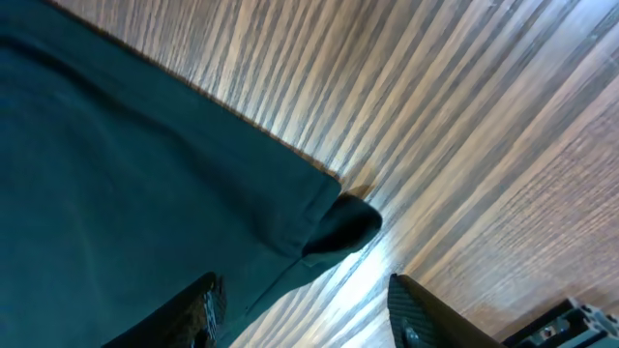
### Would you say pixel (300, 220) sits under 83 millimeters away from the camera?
No

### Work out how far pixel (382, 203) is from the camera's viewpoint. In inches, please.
Maybe 6.3 inches.

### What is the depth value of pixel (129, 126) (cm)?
About 14.6 centimeters.

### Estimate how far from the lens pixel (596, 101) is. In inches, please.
That's 4.9 inches.

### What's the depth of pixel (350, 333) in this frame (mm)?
Roughly 223 millimeters.

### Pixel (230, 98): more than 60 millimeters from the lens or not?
Yes

